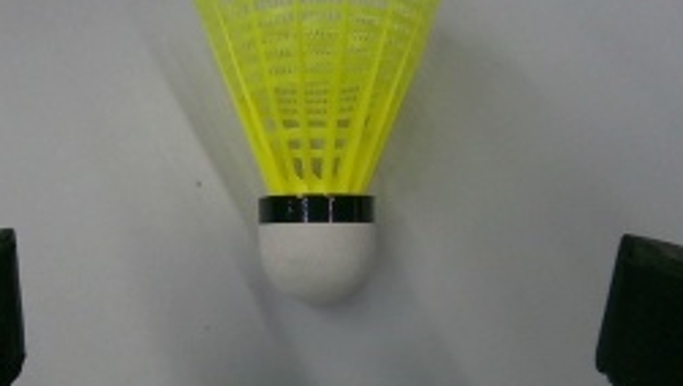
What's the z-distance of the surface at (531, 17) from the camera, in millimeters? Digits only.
177
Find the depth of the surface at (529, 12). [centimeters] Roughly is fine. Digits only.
18
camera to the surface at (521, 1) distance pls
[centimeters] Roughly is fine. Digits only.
18
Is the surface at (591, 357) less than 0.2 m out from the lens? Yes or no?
yes
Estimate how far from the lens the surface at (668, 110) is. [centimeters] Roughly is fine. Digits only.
17
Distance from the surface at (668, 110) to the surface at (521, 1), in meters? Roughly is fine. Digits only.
0.05
